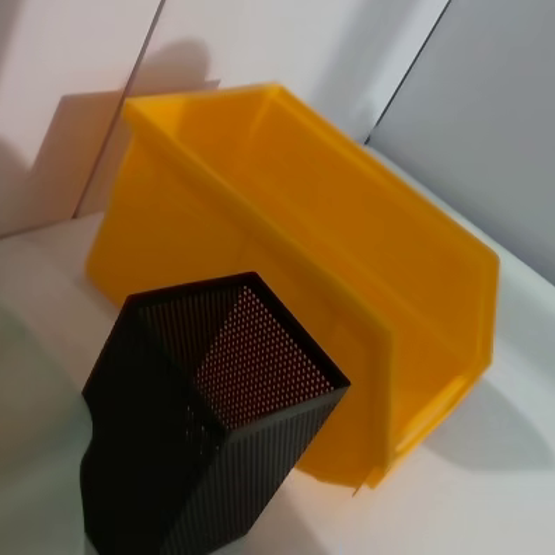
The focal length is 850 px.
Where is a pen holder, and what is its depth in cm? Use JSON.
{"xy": [206, 429], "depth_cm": 31.2}
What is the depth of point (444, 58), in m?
0.816
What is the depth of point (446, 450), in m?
0.532
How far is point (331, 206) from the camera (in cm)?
53.4
